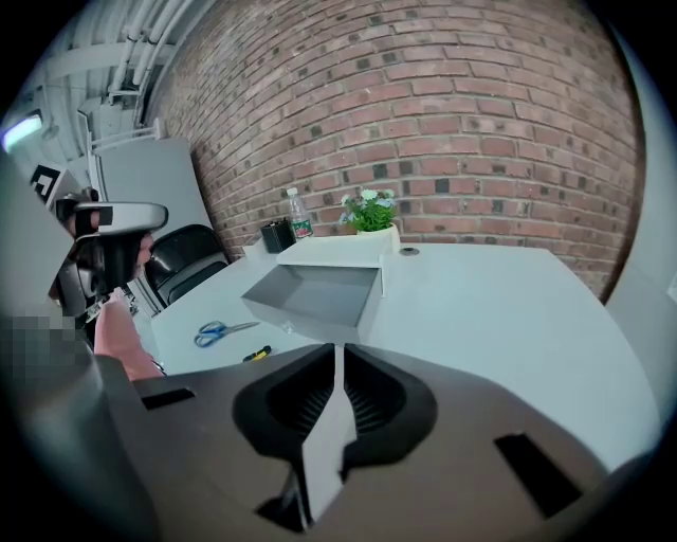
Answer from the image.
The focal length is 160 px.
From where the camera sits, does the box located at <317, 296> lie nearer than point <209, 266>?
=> Yep
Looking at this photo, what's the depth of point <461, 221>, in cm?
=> Roughly 40.3 cm
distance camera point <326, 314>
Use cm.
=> Roughly 26.8 cm
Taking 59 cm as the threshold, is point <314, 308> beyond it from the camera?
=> Nope
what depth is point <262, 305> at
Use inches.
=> Roughly 9.5 in
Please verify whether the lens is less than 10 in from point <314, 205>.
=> Nope
